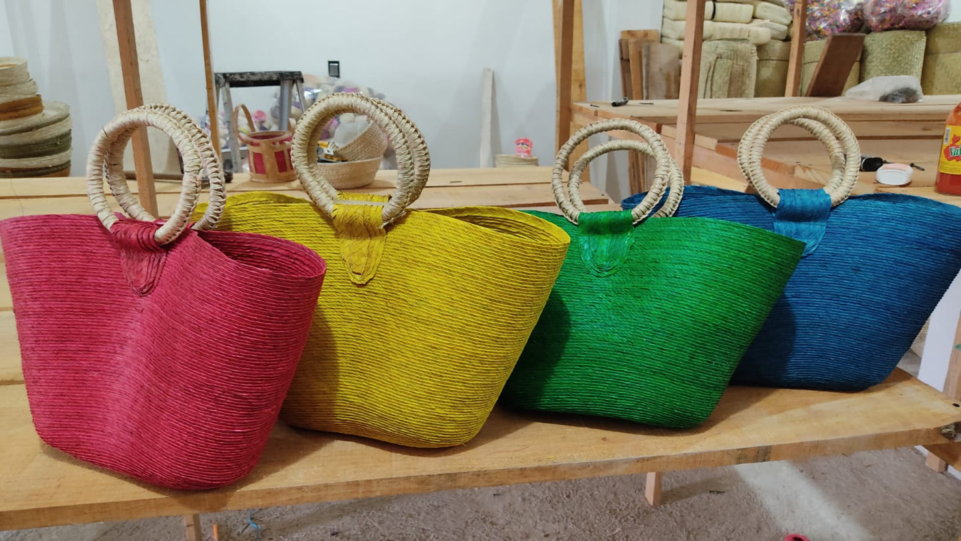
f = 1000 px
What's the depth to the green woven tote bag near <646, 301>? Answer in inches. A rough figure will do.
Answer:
58 inches
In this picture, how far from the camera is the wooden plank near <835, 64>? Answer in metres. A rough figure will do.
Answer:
3.44 metres
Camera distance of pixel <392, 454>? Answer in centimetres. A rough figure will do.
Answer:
143 centimetres
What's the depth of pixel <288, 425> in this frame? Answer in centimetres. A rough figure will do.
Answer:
151 centimetres
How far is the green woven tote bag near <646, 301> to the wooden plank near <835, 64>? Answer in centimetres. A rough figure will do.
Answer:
233 centimetres
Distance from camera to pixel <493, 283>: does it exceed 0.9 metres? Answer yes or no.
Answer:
yes
